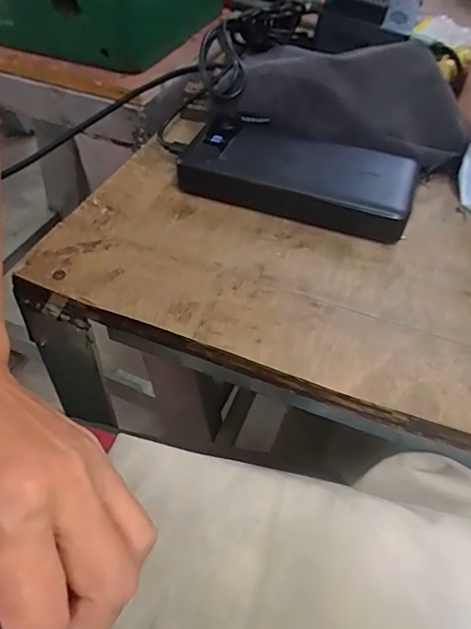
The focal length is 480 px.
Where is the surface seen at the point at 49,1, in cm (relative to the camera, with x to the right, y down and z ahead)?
(-20.0, -33.6, 51.6)

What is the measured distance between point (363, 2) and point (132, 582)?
15.76 inches

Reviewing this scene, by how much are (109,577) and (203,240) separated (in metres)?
0.20

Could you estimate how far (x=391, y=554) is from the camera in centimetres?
21.5

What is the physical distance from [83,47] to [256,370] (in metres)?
0.46

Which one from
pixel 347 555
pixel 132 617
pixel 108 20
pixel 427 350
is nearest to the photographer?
pixel 132 617

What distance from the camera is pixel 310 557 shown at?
0.690 feet

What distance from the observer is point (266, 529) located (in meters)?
0.22

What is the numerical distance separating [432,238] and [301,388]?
14.7cm

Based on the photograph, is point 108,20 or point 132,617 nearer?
point 132,617

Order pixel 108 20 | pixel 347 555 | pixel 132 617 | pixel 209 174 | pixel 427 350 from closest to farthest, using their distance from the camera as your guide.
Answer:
1. pixel 132 617
2. pixel 347 555
3. pixel 427 350
4. pixel 209 174
5. pixel 108 20

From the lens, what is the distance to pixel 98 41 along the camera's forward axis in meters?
0.52

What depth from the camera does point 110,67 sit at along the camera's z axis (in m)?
0.53

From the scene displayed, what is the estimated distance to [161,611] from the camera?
19.4cm

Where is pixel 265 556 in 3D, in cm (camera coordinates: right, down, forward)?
(1.3, 10.4, 20.9)

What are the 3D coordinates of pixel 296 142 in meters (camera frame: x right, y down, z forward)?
(0.044, -0.124, 0.347)

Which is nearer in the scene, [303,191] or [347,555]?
[347,555]

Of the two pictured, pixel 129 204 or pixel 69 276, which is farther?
pixel 129 204

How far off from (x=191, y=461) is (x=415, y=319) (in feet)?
0.47

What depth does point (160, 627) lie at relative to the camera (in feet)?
0.62

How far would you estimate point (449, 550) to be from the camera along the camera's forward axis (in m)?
0.22

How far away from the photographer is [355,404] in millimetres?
237

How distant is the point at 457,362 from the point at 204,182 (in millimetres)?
192
